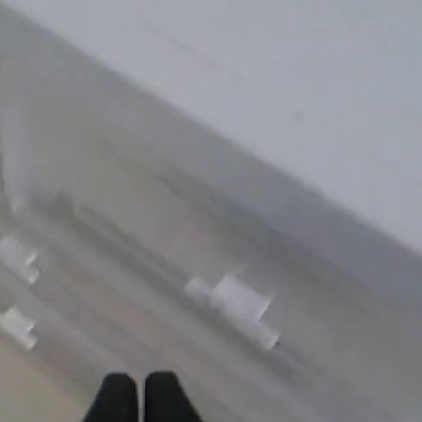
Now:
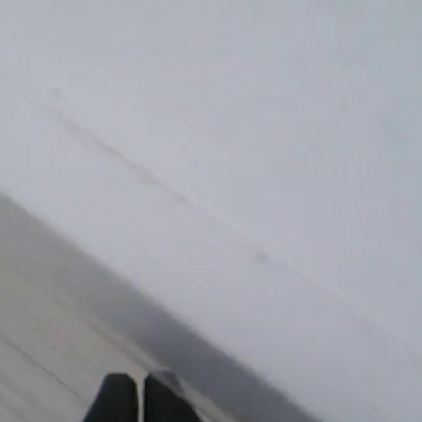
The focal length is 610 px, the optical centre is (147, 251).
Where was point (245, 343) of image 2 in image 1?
[293, 165]
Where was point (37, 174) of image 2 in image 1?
[141, 52]
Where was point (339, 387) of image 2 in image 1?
[359, 195]
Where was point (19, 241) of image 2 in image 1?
[122, 105]
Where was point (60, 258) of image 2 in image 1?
[156, 114]
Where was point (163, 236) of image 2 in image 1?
[233, 97]
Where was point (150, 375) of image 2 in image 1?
on the gripper
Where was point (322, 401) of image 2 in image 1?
[347, 202]
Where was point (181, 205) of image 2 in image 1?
[245, 79]
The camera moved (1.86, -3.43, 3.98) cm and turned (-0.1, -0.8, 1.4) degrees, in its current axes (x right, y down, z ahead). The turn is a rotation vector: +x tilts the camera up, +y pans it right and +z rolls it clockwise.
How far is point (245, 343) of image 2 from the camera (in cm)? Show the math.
Same point in image 1: (293, 165)
Lens distortion: small
Corrected for the turn = (293, 165) rotated by (0.1, 0.8, -1.4) degrees = (300, 160)
Shift in y = 160 − 343 = -183 px
Pixels from centre = 160 − 251 = -91 px
Depth = (focal length × move down − pixels from centre × move ahead) ÷ shift = (610 × (-3.43) − (-91) × 3.98) ÷ (-183) = (-2092.3 − (-362.18)) ÷ (-183) = -1730.12 ÷ (-183) = 9.5 cm
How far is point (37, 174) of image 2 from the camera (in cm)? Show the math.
Same point in image 1: (141, 52)
Lens distortion: small
Corrected for the turn = (141, 52) rotated by (0.1, 0.8, -1.4) degrees = (145, 51)
Shift in y = 51 − 174 = -123 px
Pixels from centre = 51 − 251 = -200 px
Depth = (focal length × move down − pixels from centre × move ahead) ÷ shift = (610 × (-3.43) − (-200) × 3.98) ÷ (-123) = (-2092.3 − (-796)) ÷ (-123) = -1296.3 ÷ (-123) = 10.5 cm
